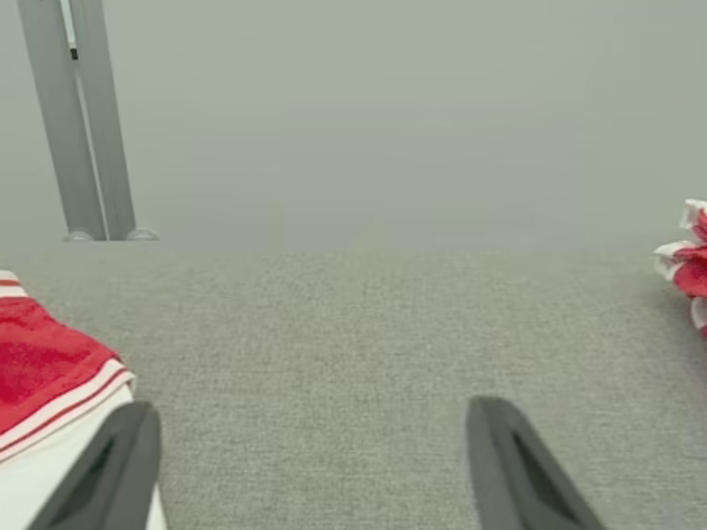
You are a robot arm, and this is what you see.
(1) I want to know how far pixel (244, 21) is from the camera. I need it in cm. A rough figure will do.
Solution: About 74cm.
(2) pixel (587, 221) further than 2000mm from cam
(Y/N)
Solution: N.
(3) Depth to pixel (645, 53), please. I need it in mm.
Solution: About 774mm.
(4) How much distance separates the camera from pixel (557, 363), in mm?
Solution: About 335mm.
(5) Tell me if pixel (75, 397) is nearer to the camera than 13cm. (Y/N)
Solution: N.
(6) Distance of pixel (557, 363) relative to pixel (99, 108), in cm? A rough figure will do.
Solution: About 58cm.
